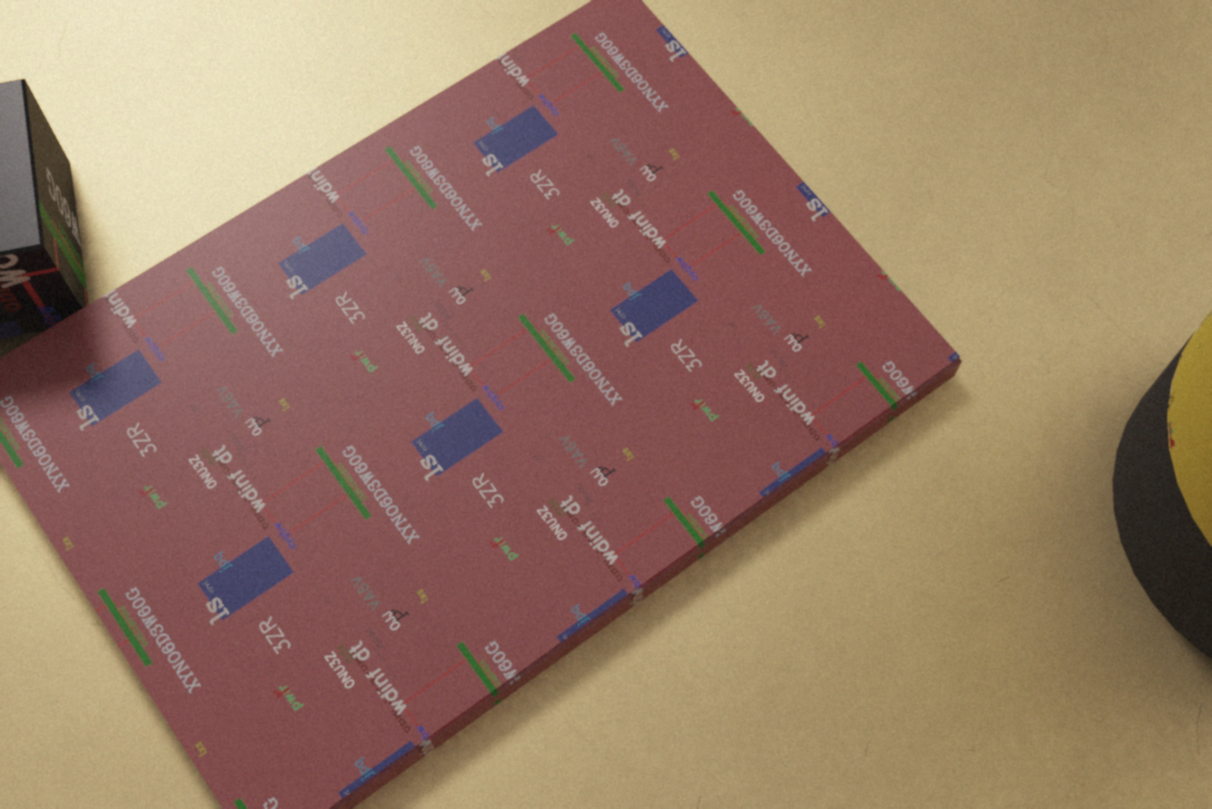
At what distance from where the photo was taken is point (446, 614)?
367 millimetres

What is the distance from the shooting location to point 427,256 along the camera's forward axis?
401 millimetres

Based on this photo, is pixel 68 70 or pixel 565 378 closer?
pixel 565 378

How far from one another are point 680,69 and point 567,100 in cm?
3.0

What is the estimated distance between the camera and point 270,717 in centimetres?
35.8

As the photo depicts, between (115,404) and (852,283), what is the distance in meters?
0.174

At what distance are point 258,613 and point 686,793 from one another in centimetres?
10.1

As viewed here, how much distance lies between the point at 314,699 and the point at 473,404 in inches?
2.98

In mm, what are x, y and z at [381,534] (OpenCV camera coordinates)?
(-50, 29, 374)

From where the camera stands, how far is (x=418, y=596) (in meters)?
0.369

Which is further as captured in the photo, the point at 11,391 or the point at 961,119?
the point at 961,119

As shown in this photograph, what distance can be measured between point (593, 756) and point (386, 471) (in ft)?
0.258

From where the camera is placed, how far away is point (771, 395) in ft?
1.275

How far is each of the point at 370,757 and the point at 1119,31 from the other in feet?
0.873

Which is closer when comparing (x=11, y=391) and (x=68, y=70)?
(x=11, y=391)

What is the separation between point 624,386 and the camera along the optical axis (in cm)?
38.9

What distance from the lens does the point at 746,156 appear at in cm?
41.3

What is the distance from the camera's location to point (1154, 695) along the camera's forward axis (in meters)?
0.373

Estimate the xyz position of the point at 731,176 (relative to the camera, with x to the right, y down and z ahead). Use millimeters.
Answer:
(31, -56, 411)

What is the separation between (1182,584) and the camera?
36.4 centimetres

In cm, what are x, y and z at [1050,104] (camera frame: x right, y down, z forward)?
(11.4, -7.7, 43.1)
